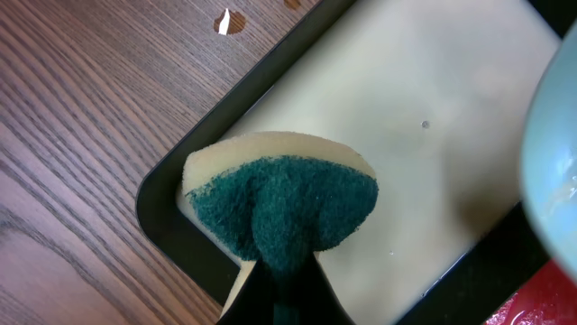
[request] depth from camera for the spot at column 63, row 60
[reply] About 182 mm.
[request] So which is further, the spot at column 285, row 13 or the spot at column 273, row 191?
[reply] The spot at column 285, row 13.
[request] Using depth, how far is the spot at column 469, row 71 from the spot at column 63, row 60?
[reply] About 260 mm.
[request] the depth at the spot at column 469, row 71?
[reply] About 189 mm.
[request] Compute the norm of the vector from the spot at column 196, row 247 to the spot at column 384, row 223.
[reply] About 121 mm.
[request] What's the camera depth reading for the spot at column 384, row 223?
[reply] About 194 mm.
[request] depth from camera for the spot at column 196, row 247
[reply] About 175 mm.
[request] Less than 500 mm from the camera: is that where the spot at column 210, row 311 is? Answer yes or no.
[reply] Yes.
